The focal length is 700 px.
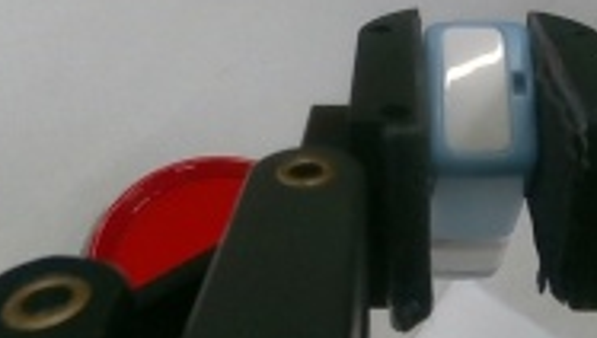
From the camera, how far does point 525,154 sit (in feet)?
0.318

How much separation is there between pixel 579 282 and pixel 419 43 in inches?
1.69

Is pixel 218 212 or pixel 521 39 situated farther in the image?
pixel 218 212

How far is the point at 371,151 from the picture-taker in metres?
0.087

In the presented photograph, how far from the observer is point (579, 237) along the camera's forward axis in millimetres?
84

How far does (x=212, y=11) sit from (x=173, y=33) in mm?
21

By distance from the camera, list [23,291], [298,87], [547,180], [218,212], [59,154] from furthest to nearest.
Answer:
[298,87] > [59,154] > [218,212] > [547,180] > [23,291]

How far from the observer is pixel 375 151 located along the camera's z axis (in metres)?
0.086

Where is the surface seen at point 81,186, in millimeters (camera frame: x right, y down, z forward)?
(-71, 6, 251)

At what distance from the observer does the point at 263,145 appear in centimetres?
26.7

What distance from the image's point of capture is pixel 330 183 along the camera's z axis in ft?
0.258

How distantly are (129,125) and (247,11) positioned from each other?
0.078 meters

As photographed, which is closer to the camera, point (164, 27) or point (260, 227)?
point (260, 227)

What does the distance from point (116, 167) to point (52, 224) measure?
0.028 meters

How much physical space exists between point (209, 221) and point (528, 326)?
0.370 ft

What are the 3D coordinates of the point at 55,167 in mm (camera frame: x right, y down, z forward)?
(-81, -1, 255)

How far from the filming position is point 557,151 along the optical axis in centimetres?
8.8

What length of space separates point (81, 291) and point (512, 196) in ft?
0.207

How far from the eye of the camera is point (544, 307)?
23.5 cm

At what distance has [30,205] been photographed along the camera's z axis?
245 mm

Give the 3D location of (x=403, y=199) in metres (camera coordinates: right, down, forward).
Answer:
(0.013, 0.004, 0.087)

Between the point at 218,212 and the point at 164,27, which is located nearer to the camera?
the point at 218,212

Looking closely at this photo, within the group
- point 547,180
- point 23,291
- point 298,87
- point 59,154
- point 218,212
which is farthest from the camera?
point 298,87
